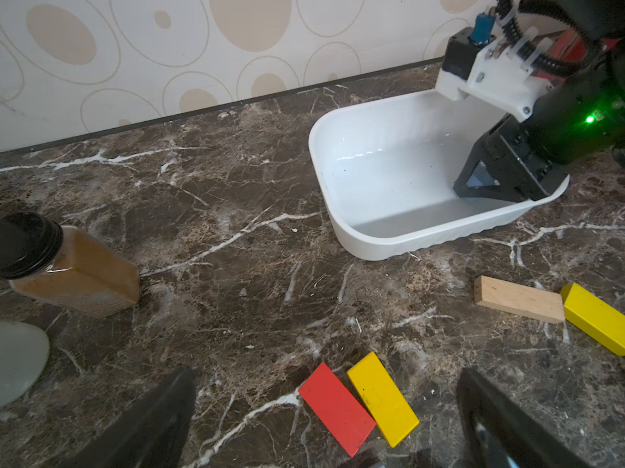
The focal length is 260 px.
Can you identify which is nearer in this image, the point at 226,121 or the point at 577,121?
the point at 577,121

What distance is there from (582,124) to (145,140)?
0.46m

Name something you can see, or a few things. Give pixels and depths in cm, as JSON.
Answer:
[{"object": "red bar", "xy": [337, 408], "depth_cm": 20.8}, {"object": "black lid", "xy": [16, 245], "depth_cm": 18.3}, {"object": "yellow bar", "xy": [382, 398], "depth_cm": 20.9}]

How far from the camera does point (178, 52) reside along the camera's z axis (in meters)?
0.37

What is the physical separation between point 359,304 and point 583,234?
0.27 metres

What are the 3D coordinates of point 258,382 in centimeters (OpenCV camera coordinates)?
(-4.7, 12.2, 23.3)

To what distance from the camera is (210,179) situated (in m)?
0.34

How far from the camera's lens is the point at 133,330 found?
25.9cm

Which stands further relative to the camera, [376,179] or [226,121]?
[226,121]

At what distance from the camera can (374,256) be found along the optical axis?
253 millimetres

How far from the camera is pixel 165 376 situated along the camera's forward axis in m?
0.24

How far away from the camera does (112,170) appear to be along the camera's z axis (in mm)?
350

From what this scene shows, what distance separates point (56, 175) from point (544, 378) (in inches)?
22.72

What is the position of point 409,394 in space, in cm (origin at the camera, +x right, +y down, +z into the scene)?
(8.5, 13.0, 22.2)

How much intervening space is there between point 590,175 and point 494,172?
0.21 metres

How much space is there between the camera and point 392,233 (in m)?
0.29

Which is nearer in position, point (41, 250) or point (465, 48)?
point (41, 250)

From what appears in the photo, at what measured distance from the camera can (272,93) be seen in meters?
0.44
